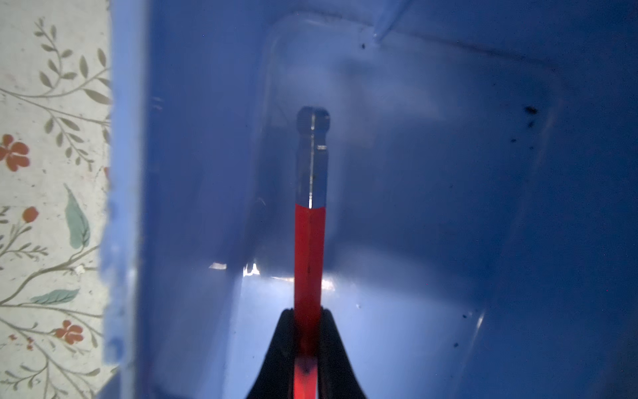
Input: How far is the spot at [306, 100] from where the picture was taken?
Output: I'd say 4.0in.
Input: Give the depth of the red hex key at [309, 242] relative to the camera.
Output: Approximately 3.1in.
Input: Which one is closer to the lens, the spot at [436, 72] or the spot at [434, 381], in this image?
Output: The spot at [436, 72] is nearer the lens.
